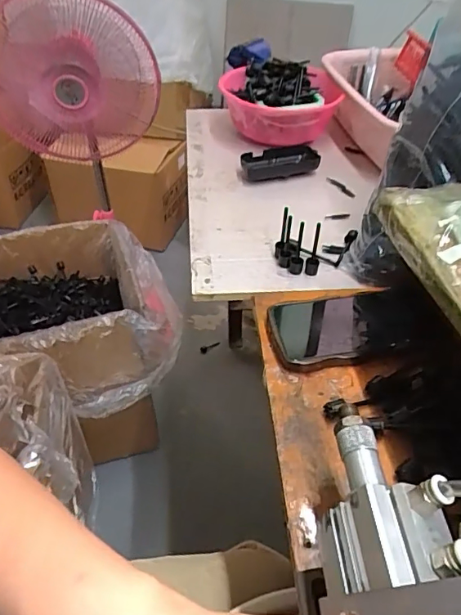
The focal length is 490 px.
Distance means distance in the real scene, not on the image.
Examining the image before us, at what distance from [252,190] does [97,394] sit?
47.5cm

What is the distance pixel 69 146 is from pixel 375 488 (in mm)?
985

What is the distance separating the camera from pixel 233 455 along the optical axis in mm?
1132

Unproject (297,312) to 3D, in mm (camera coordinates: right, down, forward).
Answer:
(85, 7, 623)

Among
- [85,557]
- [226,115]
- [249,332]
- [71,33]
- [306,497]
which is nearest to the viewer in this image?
[85,557]

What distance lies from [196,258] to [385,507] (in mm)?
359

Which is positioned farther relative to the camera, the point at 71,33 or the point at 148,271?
the point at 148,271

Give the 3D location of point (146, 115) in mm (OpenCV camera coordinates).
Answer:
(-177, -406, 1033)

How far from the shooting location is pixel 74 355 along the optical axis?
32.97 inches

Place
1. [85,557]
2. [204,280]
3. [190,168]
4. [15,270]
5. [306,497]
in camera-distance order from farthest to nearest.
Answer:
[15,270] > [190,168] > [204,280] > [306,497] > [85,557]

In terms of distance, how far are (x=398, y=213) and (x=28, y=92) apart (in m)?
0.863

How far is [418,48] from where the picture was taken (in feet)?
2.611

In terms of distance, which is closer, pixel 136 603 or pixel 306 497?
pixel 136 603

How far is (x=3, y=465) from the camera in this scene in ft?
0.924

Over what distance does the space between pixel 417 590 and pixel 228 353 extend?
1.178m

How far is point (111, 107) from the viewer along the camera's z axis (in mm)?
1050

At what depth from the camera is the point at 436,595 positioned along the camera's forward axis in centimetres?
21.1

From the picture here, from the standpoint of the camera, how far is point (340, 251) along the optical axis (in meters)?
0.563

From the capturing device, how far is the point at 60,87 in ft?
2.956

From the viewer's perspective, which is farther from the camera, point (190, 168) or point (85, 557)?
point (190, 168)

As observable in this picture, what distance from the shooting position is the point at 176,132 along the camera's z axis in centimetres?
151.8

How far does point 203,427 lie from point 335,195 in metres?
0.740

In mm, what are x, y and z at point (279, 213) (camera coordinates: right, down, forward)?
(61, -117, 611)
